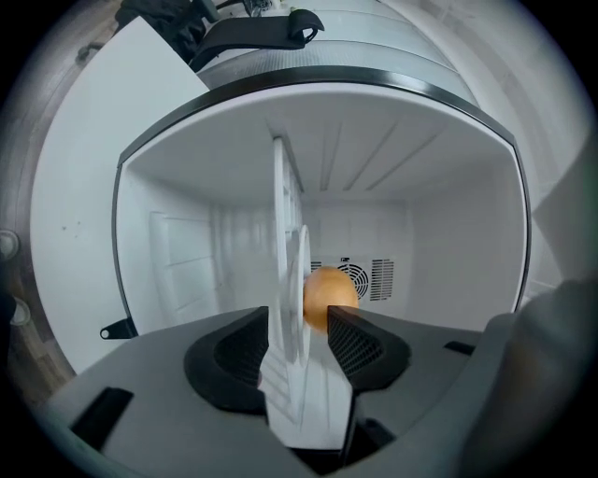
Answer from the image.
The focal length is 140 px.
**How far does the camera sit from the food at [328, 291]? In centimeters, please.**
Estimated at 10.6 cm.

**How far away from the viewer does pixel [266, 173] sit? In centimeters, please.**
That's 14.8 cm.

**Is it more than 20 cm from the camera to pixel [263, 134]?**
no

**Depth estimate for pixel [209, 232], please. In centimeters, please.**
20.9 cm from the camera.

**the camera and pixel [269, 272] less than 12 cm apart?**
no

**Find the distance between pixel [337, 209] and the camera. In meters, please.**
Approximately 0.261 m.

